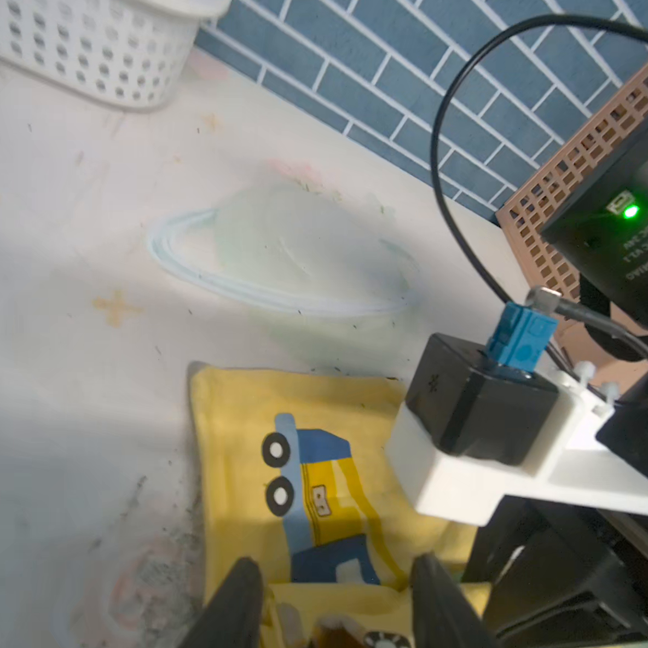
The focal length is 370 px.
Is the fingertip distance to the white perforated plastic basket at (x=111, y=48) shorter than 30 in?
yes
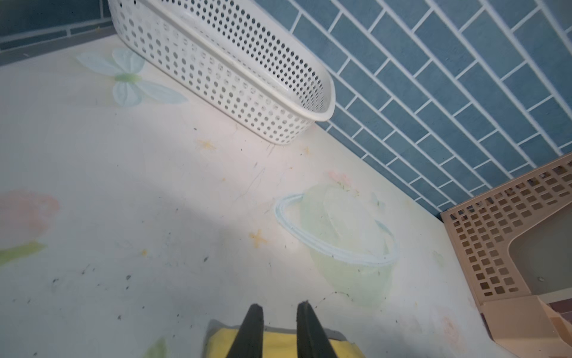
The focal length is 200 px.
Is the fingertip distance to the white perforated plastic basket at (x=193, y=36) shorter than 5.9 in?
no
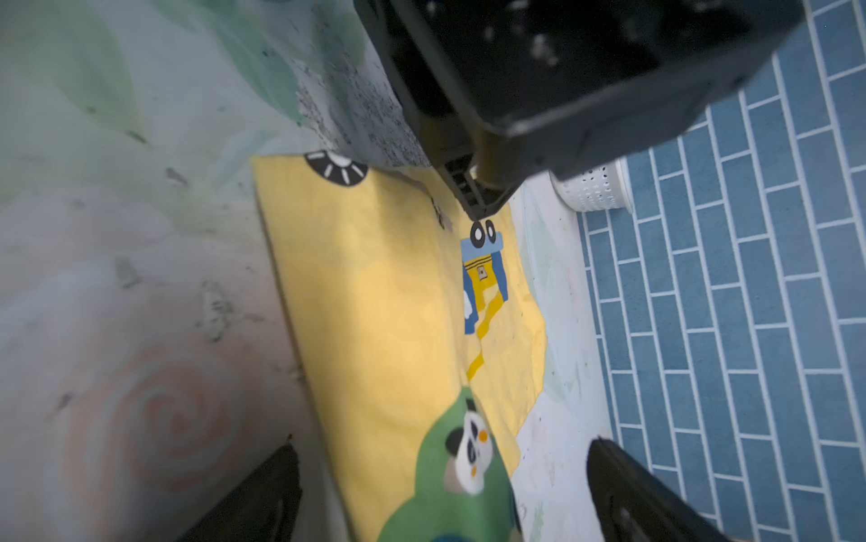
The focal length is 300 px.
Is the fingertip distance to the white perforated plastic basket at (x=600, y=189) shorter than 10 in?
no
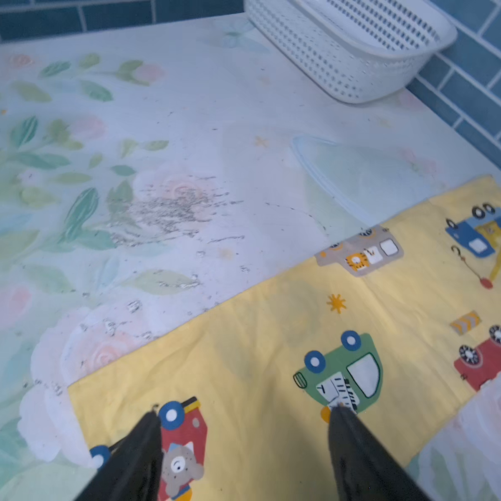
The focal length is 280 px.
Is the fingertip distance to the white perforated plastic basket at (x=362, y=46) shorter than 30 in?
yes
